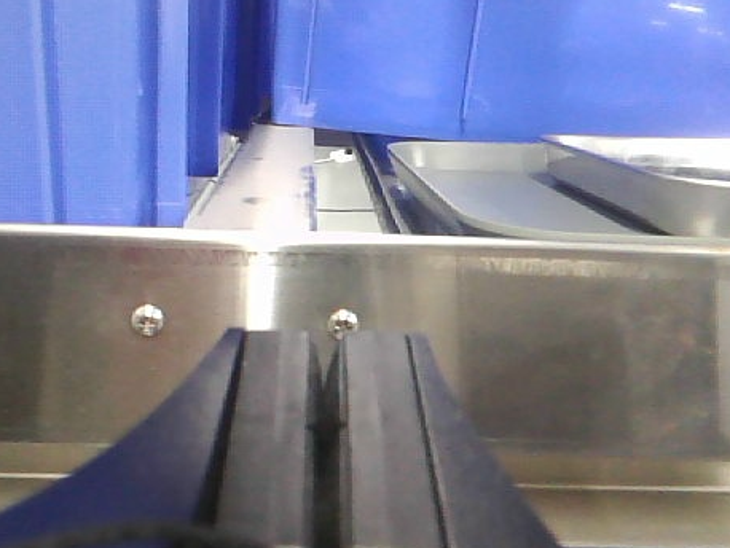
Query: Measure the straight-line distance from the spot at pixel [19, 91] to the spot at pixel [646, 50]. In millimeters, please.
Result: 379
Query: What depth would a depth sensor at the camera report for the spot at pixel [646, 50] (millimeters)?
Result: 479
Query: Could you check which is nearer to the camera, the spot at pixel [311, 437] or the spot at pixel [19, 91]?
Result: spot at pixel [311, 437]
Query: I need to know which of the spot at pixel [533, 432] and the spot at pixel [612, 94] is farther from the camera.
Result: spot at pixel [612, 94]
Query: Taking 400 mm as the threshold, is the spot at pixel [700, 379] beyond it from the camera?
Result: no
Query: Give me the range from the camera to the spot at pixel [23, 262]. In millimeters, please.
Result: 215
